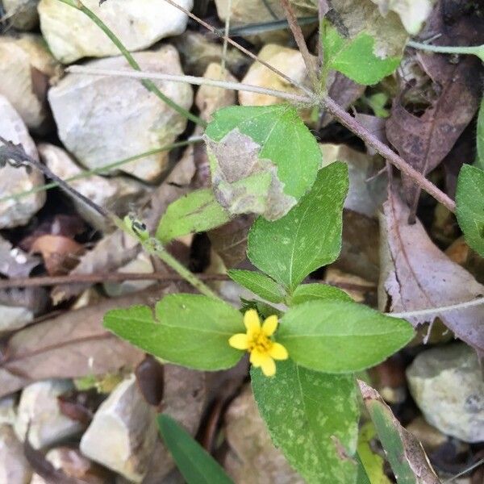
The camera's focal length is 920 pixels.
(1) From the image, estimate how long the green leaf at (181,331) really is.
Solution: 0.04 m
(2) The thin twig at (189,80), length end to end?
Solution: 0.07 m
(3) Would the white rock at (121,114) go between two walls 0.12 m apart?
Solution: Yes
